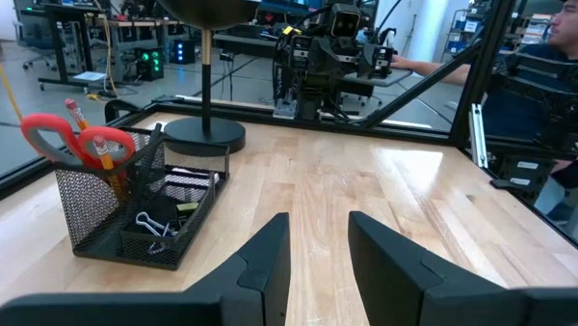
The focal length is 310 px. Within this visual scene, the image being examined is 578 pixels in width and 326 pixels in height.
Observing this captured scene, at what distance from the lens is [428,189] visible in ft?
1.692

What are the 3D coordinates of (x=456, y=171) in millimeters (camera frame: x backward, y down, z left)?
(-603, 16, -325)

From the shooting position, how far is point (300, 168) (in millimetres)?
540

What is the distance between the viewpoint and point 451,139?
2.418ft

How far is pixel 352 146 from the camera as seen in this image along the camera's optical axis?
2.191 feet

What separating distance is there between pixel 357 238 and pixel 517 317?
5.7 cm

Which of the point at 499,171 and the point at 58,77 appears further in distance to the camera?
the point at 58,77

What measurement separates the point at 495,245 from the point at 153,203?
0.419m

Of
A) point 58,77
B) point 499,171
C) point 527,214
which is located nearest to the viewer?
point 527,214

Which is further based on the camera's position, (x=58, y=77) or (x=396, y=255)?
(x=58, y=77)

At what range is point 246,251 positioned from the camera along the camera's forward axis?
0.245 ft

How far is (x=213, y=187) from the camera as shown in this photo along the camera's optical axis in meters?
0.381

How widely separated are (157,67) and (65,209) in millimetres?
5014

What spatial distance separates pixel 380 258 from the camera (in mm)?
76

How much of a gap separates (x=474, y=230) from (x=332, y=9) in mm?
421

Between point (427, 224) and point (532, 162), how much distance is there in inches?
19.81

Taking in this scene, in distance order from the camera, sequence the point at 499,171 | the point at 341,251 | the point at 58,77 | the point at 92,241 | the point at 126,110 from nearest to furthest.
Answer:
the point at 92,241 → the point at 341,251 → the point at 126,110 → the point at 499,171 → the point at 58,77

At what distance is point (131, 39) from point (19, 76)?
145.6 centimetres

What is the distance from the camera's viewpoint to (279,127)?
28.65 inches

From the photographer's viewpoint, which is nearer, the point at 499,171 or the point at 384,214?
the point at 384,214

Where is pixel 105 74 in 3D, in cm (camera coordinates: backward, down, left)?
(-384.4, -109.1, 227.4)

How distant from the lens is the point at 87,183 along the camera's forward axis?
0.272 metres

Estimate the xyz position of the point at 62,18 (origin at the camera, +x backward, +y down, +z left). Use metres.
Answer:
(-3.685, -1.711, 2.696)
